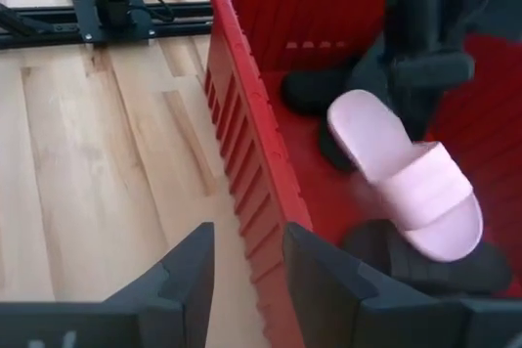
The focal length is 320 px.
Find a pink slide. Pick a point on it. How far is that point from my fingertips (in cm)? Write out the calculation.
Where the fingertips would meet: at (254, 231), depth ~ 10.9 cm
Pink slide: at (421, 186), depth ~ 36.4 cm
Ahead = object depth - fingertip depth = 36.4 - 10.9 = 25.5 cm
Right of the fingertips ~ 21.9 cm
Down from the fingertips ~ -0.9 cm
Distance = sqrt(ahead**2 + right**2 + down**2) = sqrt(25.5**2 + 21.9**2 + (-0.9)**2) = 33.6 cm
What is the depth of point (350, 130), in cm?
40.1
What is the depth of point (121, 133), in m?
0.475
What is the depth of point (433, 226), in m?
0.387
